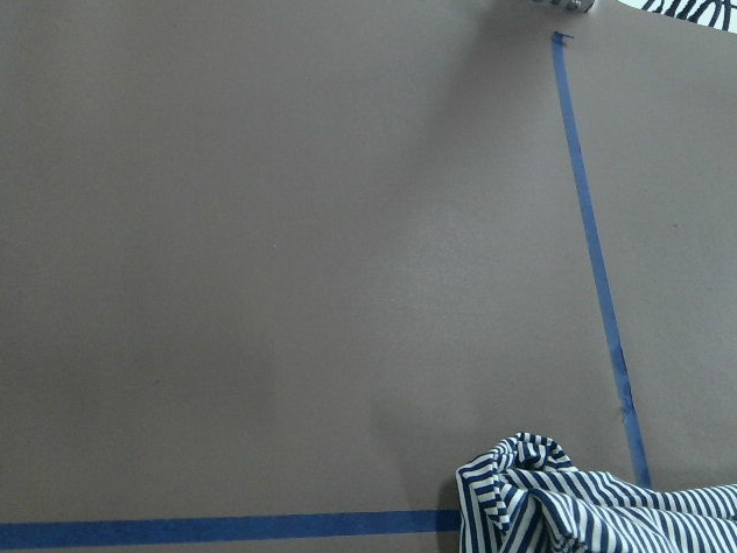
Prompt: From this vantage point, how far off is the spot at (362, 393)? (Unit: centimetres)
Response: About 28.4 cm.

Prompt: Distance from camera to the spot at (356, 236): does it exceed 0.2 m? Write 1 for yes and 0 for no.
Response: 1

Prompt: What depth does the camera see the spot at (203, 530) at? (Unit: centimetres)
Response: About 24.2 cm.

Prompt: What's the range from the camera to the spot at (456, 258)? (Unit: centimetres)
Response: About 32.8 cm.

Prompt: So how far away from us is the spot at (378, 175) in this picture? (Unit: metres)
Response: About 0.337 m.

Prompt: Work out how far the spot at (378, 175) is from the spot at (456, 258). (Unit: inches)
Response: About 2.8 in.

